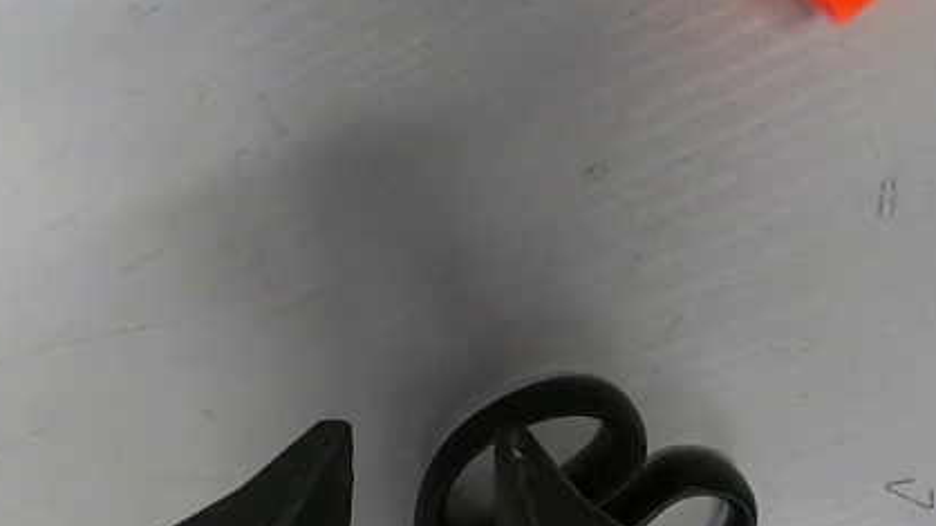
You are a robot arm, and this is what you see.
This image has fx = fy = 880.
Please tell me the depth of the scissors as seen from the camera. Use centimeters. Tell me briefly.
I'd estimate 16.8 cm.
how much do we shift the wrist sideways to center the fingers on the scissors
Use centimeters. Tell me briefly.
Just about 4.0 cm to the right.
